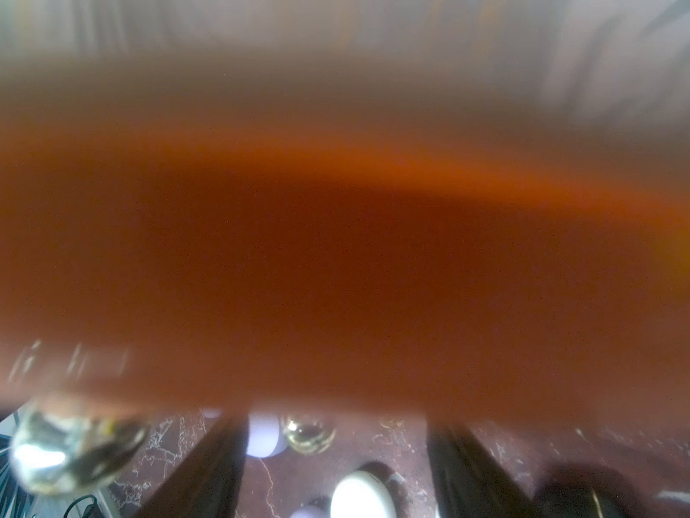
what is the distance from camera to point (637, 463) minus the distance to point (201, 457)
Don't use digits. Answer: nine centimetres
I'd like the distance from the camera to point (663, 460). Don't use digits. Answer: sixteen centimetres
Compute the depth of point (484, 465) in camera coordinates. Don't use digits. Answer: seven centimetres
